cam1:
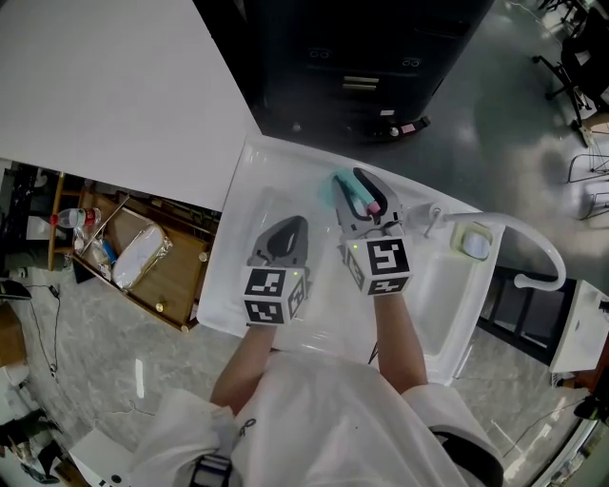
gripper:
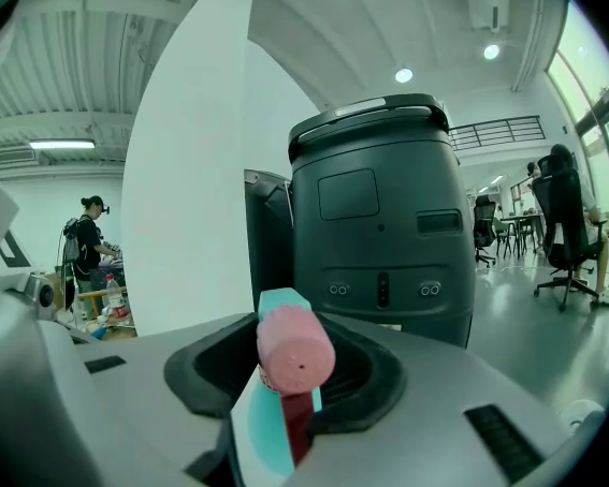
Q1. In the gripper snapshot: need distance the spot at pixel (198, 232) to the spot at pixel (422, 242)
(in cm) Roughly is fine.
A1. 48 centimeters

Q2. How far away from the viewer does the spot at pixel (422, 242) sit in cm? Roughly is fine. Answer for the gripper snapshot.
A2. 35 centimeters

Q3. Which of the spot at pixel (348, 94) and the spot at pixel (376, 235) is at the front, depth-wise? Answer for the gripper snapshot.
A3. the spot at pixel (376, 235)

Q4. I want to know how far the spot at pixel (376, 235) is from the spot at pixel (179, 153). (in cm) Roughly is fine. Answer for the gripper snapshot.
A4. 46 centimeters

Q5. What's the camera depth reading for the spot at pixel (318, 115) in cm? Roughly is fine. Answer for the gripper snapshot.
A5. 36 centimeters

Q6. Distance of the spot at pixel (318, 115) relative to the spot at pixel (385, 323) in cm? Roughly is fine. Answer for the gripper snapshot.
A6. 57 centimeters

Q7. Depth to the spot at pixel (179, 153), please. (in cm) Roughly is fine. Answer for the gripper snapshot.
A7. 22 centimeters

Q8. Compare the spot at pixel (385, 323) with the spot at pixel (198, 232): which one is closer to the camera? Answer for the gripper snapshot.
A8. the spot at pixel (198, 232)

